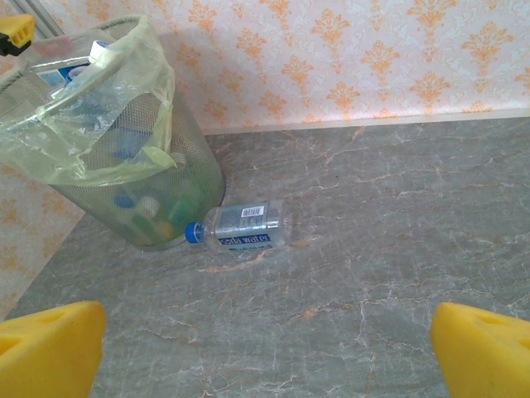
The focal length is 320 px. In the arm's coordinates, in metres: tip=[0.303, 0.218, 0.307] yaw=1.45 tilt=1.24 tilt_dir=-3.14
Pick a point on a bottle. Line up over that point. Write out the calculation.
Bottle: at (260, 225)
Going straight down, the gripper lands: below the image
Offset right in the image ≈ -0.097 m
Offset up in the image ≈ 0.231 m
Image right, in the arm's axes = (cos(yaw), sin(yaw)) = (cos(1.45), sin(1.45)) = (0.121, 0.993)
Image up, in the arm's axes = (-sin(yaw), cos(yaw)) = (-0.993, 0.121)
Move = offset right × image right + offset up × image up = -0.097 × (0.121, 0.993) + 0.231 × (-0.993, 0.121) = (-0.241, -0.068) m
Goal = tip + move = (0.303, 0.218) + (-0.241, -0.068) = (0.062, 0.150) m
Distance to move = √((-0.241)² + (-0.068)²) = 0.250 m
Lined up before the move (within 0.02 m)? 0.250 ≥ 0.02, so no
